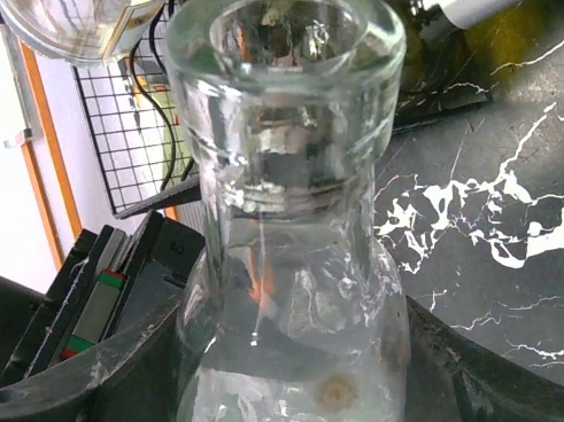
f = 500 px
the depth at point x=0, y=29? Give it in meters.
The depth is 0.460 meters.

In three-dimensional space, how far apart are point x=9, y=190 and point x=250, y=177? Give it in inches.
It's about 22.6 inches.

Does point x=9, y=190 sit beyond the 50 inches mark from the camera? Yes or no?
No.

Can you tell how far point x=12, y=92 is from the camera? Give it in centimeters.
It's about 46.7 centimeters away.

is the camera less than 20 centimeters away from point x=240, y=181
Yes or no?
Yes.

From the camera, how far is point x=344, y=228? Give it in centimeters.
Around 9.4 centimeters.

